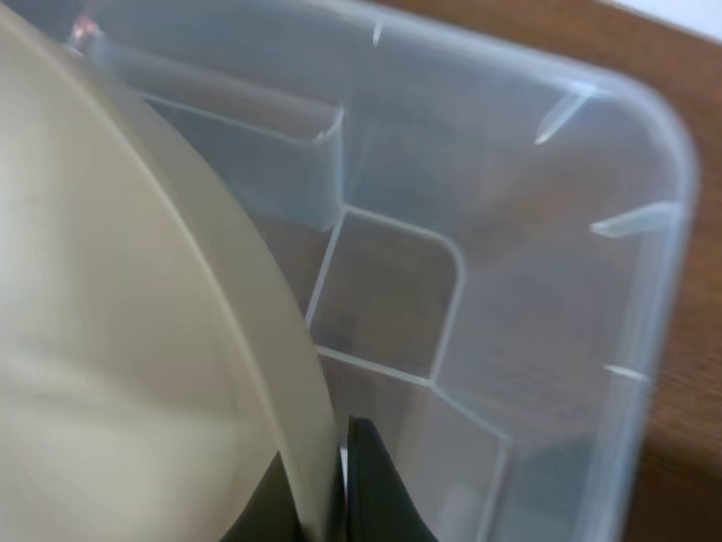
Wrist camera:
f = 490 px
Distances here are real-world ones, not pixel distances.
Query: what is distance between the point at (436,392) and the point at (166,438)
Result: approx 0.153 metres
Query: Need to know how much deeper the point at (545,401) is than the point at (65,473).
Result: Approximately 0.119 metres.
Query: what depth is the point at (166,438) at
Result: 0.128 metres from the camera.
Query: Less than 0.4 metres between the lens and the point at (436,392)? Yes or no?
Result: yes
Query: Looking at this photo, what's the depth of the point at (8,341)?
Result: Its depth is about 0.135 metres.
